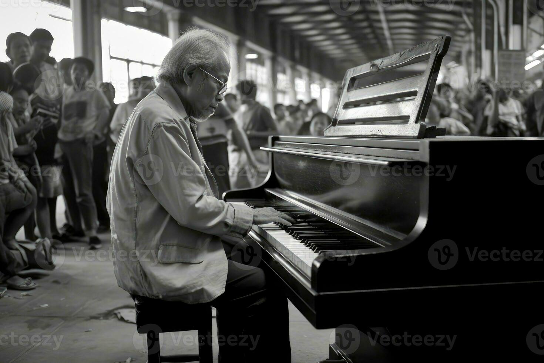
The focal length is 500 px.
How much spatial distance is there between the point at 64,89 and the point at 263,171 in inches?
136

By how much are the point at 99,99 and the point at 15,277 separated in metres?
2.64

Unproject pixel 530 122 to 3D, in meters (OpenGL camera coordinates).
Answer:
(4.60, 1.04, -8.91)

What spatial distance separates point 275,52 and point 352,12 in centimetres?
195

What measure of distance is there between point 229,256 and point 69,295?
92.8 inches

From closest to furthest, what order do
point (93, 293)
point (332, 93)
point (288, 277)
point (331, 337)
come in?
point (288, 277)
point (331, 337)
point (93, 293)
point (332, 93)

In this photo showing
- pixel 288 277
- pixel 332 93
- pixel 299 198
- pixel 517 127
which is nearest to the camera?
pixel 288 277

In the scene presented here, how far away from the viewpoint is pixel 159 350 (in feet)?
6.78

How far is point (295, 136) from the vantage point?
9.68ft

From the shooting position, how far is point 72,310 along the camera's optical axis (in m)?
4.03

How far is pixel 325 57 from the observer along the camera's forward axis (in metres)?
11.8

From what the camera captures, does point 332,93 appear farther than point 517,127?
Yes

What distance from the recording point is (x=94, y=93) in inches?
250

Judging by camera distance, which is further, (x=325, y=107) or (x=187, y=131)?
(x=325, y=107)

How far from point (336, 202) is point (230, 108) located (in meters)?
6.30

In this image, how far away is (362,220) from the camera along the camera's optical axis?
2078 mm

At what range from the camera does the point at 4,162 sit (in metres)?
4.53

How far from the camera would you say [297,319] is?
3.83 metres

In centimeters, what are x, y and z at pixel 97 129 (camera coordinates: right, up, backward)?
(-226, 67, -648)

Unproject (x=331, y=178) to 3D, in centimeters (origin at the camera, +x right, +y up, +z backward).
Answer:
(28, 1, -236)

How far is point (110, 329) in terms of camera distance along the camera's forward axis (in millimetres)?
3580

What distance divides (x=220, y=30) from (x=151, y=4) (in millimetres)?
2240
